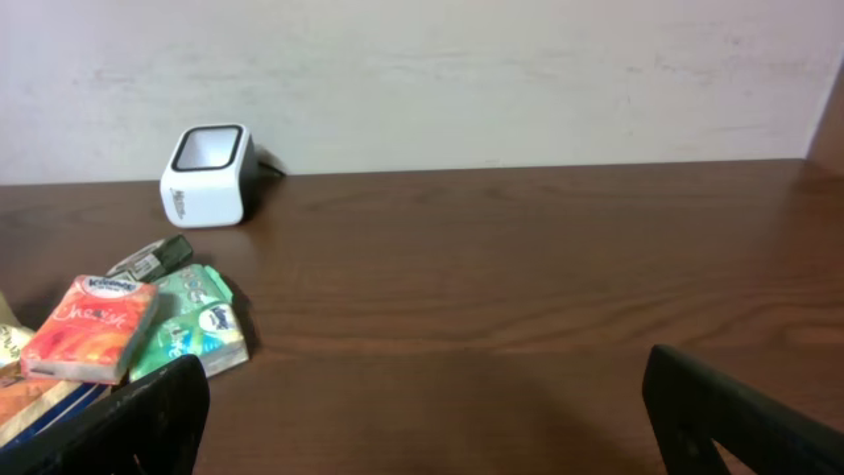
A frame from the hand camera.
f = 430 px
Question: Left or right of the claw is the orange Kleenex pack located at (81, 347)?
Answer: left

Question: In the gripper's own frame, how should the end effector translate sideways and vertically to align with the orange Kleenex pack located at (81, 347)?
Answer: 20.8cm left / 10.0cm down

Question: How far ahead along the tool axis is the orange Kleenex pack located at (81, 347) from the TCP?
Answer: about 13.5cm

